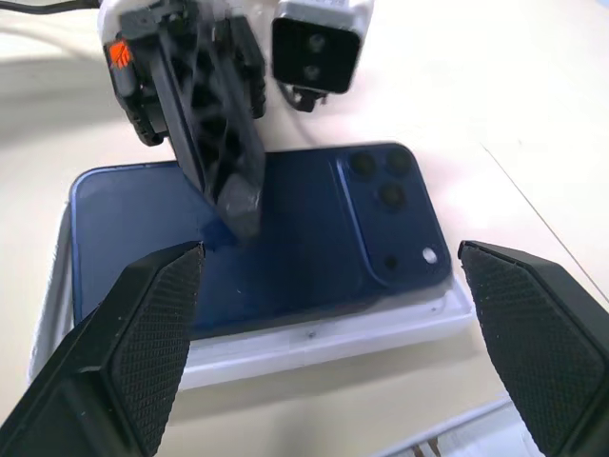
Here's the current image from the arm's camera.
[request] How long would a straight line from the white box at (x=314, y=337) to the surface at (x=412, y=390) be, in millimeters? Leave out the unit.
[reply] 47
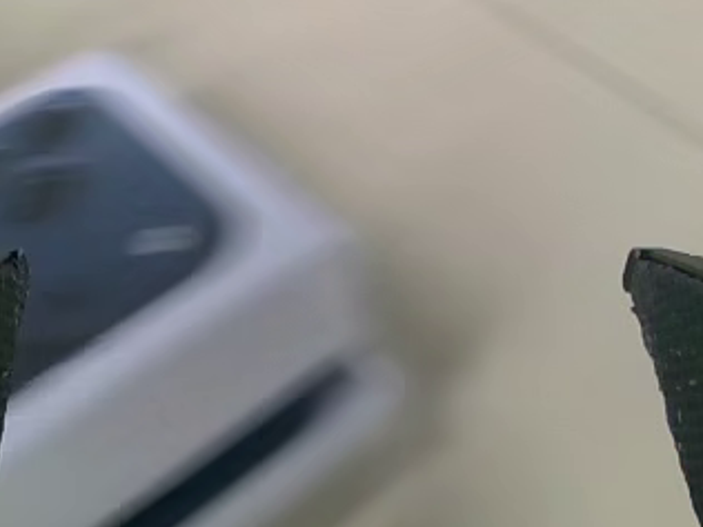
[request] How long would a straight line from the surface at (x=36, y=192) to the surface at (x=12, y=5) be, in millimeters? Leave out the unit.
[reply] 119
